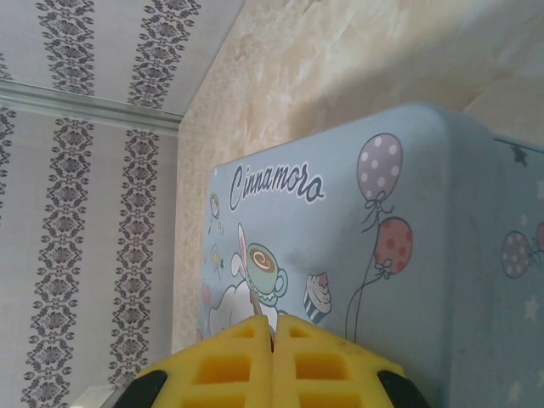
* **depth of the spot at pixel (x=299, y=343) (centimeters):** 7
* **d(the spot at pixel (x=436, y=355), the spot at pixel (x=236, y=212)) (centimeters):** 11
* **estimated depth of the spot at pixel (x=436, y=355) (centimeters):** 7
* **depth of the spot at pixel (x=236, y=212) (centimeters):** 16
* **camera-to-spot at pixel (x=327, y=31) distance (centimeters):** 24
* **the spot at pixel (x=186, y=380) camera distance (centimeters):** 6
